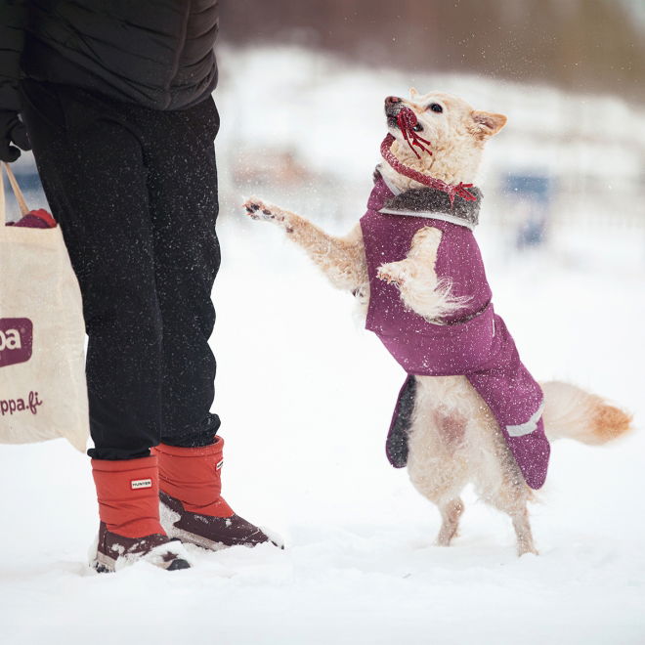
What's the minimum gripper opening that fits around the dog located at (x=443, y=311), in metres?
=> approximately 0.20 m
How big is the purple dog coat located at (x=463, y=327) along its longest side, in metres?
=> approximately 0.62 m
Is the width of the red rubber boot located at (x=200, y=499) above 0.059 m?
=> yes
